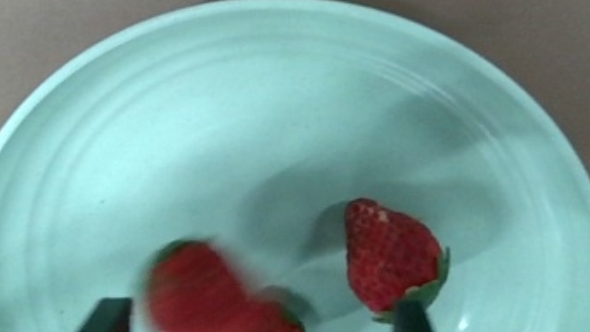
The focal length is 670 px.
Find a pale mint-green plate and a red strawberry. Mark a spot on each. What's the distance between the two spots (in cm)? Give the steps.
Pale mint-green plate: at (225, 121), depth ≈ 20.6 cm
Red strawberry: at (395, 258), depth ≈ 19.5 cm
Difference in the image plane ≈ 6.4 cm
Depth difference = 20.6 - 19.5 = 1.1 cm
Total distance = √(difference in the image plane² + depth difference²) = √(6.4² + 1.1²) = 6.5 cm
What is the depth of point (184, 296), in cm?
18.4
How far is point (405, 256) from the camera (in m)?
0.196
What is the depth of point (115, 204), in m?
0.212
